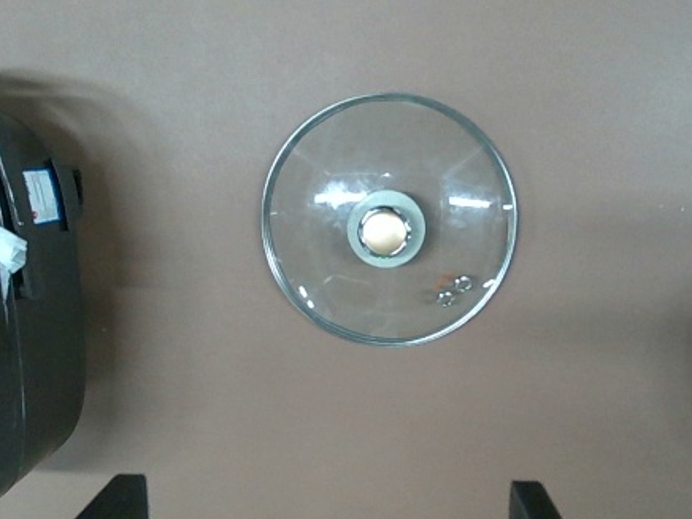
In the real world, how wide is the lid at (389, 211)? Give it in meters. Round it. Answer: 0.24m.
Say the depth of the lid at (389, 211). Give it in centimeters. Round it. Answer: 53cm.
